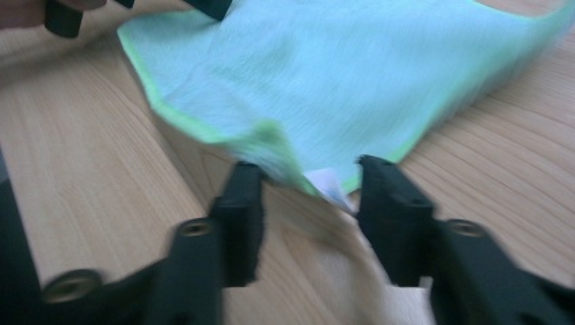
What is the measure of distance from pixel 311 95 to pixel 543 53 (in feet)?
0.457

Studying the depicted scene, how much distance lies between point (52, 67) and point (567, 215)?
37.8 centimetres

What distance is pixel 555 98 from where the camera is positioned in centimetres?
15.5

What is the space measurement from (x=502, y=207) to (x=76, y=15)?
0.329 metres

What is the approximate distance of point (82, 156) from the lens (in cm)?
19.0

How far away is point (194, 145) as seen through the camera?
0.586 feet

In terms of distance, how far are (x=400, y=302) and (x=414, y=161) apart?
0.067m

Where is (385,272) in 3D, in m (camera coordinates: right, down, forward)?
(0.027, 0.031, 0.081)

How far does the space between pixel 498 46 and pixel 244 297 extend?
0.604ft

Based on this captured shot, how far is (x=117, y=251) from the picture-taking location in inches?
5.67

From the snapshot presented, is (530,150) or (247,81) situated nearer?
(530,150)

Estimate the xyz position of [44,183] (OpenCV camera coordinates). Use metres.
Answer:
(-0.150, 0.013, 0.181)

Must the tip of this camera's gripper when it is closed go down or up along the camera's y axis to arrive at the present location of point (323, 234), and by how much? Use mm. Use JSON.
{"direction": "down", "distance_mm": 26}

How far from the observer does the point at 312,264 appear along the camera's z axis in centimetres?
12.5

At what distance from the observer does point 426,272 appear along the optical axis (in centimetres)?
7.5

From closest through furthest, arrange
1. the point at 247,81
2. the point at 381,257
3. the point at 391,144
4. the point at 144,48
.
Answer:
the point at 381,257 → the point at 391,144 → the point at 247,81 → the point at 144,48

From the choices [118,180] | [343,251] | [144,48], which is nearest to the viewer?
[343,251]

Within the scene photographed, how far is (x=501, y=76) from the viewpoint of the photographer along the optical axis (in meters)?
0.165

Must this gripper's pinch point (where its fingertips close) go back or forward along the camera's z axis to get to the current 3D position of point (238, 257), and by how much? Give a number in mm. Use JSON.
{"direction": "back", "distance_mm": 36}

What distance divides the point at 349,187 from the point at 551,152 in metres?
0.097

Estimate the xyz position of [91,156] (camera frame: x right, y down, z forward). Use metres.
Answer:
(-0.126, -0.004, 0.188)

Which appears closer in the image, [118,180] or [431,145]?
[431,145]

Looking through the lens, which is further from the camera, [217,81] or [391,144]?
[217,81]

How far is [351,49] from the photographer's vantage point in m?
0.194

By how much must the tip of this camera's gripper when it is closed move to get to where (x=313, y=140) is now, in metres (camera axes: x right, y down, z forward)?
(0.006, -0.019, 0.050)

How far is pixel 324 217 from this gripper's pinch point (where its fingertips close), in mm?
31

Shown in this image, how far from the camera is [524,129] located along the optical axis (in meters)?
0.147
